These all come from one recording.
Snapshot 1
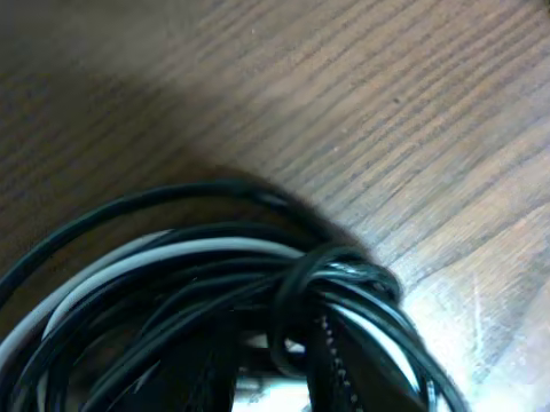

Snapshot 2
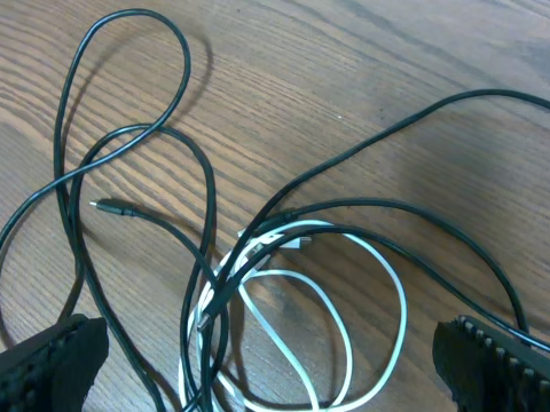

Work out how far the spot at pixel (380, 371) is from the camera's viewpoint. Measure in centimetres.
Around 21 centimetres.
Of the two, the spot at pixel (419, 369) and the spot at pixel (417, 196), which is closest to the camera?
The spot at pixel (419, 369) is in front.
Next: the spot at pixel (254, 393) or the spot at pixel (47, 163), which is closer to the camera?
The spot at pixel (254, 393) is nearer the lens.
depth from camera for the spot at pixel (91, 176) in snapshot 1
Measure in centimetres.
The depth is 10 centimetres.
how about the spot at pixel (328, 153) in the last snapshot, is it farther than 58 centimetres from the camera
no
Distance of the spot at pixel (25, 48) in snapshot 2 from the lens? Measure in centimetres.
The depth is 32 centimetres.
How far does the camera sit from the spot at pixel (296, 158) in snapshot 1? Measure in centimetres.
It's roughly 11 centimetres from the lens.
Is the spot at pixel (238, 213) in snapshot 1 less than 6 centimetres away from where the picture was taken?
no
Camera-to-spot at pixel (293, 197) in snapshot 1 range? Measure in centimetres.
Approximately 11 centimetres.
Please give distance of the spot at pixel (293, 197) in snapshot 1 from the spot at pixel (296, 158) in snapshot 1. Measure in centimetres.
I'd say 1 centimetre.
